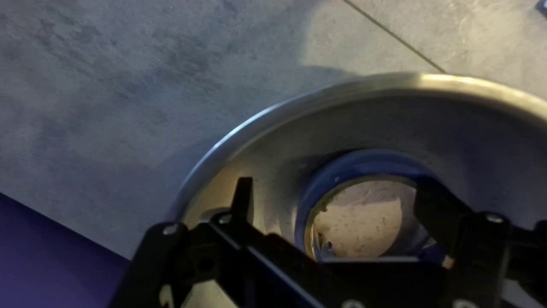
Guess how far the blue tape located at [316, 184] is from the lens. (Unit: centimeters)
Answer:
Around 19.0 centimeters.
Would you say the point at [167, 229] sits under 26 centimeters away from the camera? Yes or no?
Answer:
Yes.
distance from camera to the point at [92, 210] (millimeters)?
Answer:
Around 218 millimeters.
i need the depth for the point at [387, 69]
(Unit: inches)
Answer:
Around 6.6 inches.
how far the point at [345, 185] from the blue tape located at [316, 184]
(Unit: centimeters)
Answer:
Around 1.8 centimeters.
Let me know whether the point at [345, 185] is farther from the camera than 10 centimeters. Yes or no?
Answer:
Yes.
